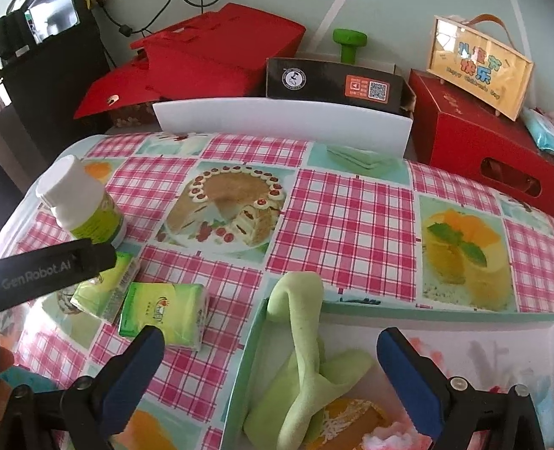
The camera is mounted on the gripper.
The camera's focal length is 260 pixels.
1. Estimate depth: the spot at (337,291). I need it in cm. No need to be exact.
Approximately 19 centimetres.
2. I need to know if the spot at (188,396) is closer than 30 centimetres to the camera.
Yep.
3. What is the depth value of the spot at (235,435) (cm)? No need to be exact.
Approximately 11 centimetres.
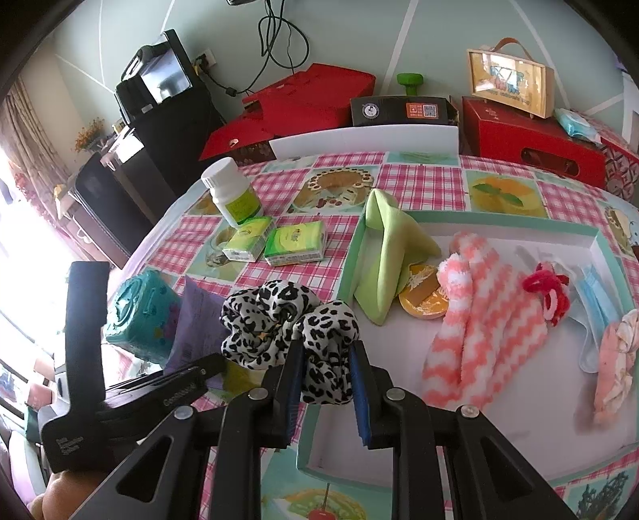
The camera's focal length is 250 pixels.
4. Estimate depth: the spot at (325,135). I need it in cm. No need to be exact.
Approximately 46 centimetres.
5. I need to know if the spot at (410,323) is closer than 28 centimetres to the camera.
Yep.
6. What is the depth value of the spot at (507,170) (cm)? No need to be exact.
Approximately 27 centimetres.
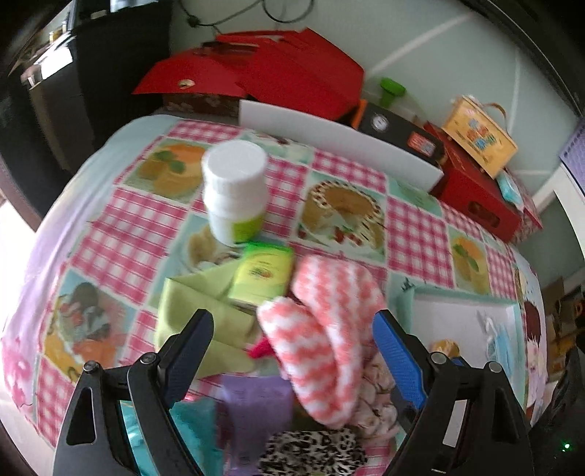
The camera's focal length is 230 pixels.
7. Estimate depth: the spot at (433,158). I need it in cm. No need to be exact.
Approximately 35 centimetres.
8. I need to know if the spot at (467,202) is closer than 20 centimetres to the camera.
Nope.
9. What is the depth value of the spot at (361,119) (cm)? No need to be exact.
Approximately 32 centimetres.
